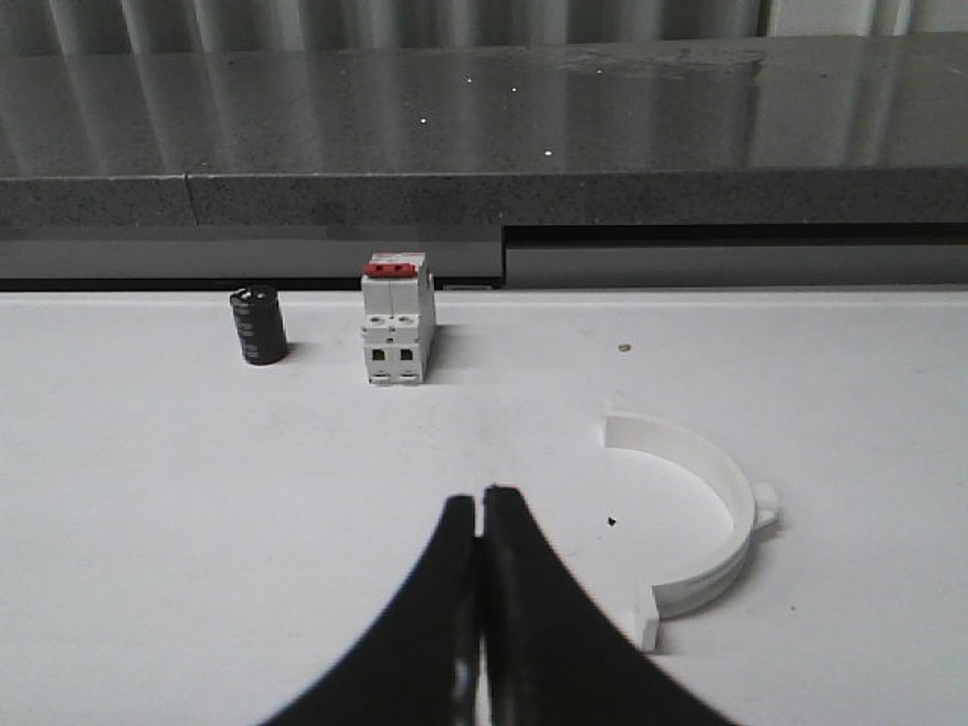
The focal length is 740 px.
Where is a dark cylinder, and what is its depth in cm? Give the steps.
Position in the image: (257, 313)
Endpoints: (251, 286), (267, 363)
Size in pixels = √((267 − 251)² + (363 − 286)²) = 79 px
Actual size ≈ 5.2 cm
Distance from the camera = focal length × actual size ÷ size in pixels = 740 × 5.2 ÷ 79 = 48.7 cm
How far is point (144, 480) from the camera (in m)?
0.401
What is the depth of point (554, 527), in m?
0.358
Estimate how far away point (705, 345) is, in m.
0.497
